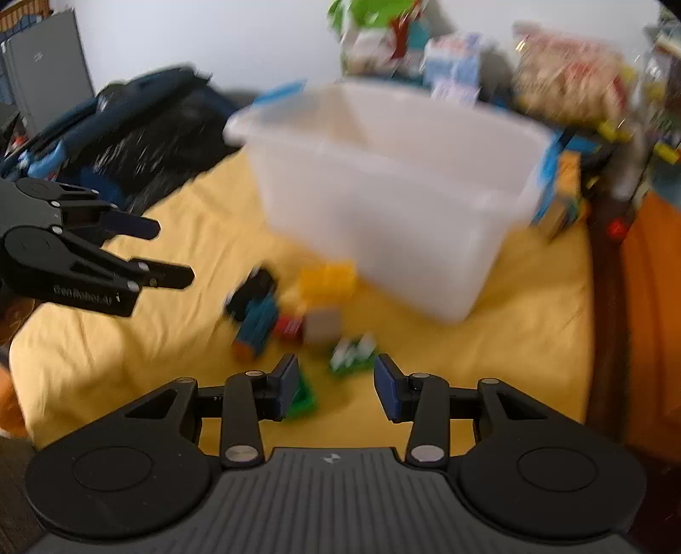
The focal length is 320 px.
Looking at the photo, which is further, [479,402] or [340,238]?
[340,238]

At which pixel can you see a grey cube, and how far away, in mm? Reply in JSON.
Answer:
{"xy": [323, 326], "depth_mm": 240}

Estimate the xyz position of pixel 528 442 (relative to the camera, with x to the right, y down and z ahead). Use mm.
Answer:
(42, 34, 55)

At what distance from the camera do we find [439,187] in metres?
0.163

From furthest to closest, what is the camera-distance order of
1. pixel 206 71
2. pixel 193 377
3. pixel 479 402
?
pixel 206 71 → pixel 193 377 → pixel 479 402

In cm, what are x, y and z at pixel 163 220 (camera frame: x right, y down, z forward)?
(-24.2, -9.3, 38.1)

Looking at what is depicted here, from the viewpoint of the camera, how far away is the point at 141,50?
84.4 cm

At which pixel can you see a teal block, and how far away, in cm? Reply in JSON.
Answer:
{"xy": [257, 320], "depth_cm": 26.1}

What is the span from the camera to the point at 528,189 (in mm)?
162

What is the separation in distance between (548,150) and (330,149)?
0.174 m

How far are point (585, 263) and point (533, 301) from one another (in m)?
0.121

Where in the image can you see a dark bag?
[144,127]

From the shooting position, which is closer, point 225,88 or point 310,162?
point 310,162

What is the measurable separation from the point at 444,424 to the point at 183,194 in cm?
46.6

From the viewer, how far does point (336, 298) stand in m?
0.284

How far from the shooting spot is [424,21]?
43.7 centimetres

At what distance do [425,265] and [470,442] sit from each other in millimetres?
133

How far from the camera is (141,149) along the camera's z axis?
751mm

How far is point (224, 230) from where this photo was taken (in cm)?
35.6

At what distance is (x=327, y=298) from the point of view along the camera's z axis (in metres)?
0.283
